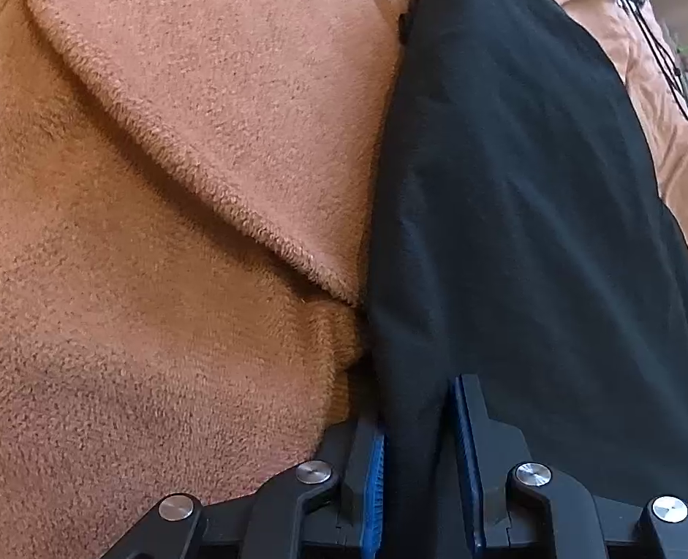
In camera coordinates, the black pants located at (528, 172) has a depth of 14.8 centimeters.
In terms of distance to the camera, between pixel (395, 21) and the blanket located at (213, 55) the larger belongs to pixel (395, 21).
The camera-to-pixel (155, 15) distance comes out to 9.4 centimeters.
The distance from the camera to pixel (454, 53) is 13.6 centimeters.
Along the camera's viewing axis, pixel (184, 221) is 9.7 centimeters out.
